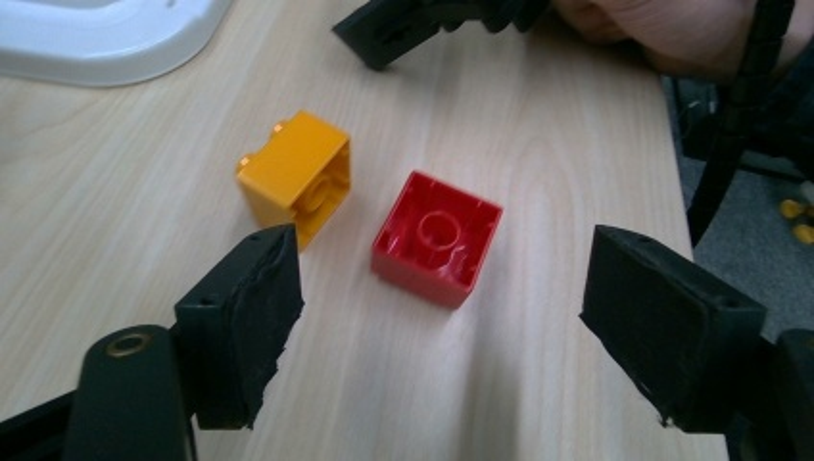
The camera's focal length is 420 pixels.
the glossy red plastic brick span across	3 centimetres
